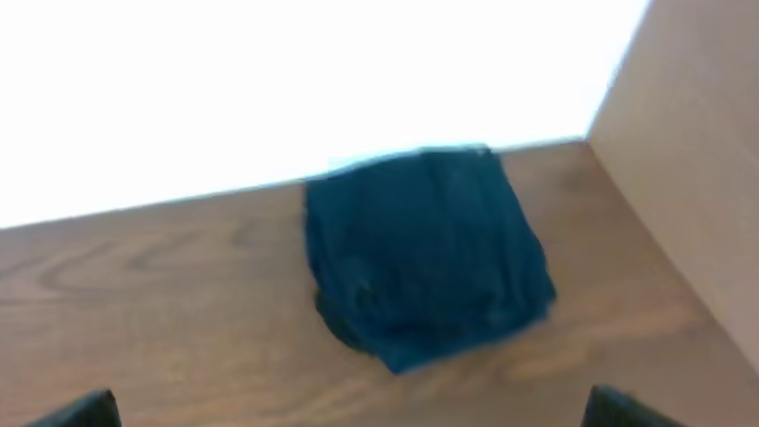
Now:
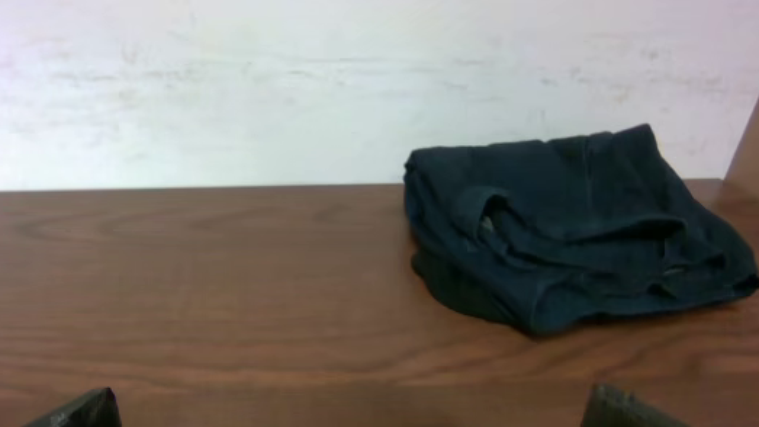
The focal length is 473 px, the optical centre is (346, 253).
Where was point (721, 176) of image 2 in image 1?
[584, 134]
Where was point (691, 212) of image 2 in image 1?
[519, 254]
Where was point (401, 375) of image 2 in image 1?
[308, 414]
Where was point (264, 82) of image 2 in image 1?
[159, 122]
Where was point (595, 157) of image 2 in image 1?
[459, 185]
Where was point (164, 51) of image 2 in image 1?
[50, 111]
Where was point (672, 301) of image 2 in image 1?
[491, 335]
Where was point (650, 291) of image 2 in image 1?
[477, 328]
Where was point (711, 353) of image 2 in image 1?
[516, 360]
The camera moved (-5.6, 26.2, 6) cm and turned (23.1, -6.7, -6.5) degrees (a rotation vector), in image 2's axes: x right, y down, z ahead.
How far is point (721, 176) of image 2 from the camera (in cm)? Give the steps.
Same point in image 1: (584, 134)
Lens distortion: small
Corrected for the turn = (584, 134) rotated by (-23.1, 6.7, 6.5) degrees = (658, 359)
Parallax in y = 359 - 176 = 183 px
Pixels from centre = 359 - 253 = 106 px
Depth = (focal length × move down - pixels from centre × move ahead) / parallax = (473 × 26.2 - 106 × 6) / 183 = (12392.6 - 636) / 183 = 11756.6 / 183 = 64.2 cm
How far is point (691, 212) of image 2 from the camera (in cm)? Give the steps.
Same point in image 1: (519, 254)
Lens distortion: small
Corrected for the turn = (519, 254) rotated by (-23.1, 6.7, 6.5) degrees = (594, 489)
Parallax in y = 489 - 212 = 277 px
Pixels from centre = 489 - 253 = 236 px
Depth = (focal length × move down - pixels from centre × move ahead) / parallax = (473 × 26.2 - 236 × 6) / 277 = (12392.6 - 1416) / 277 = 10976.6 / 277 = 39.6 cm
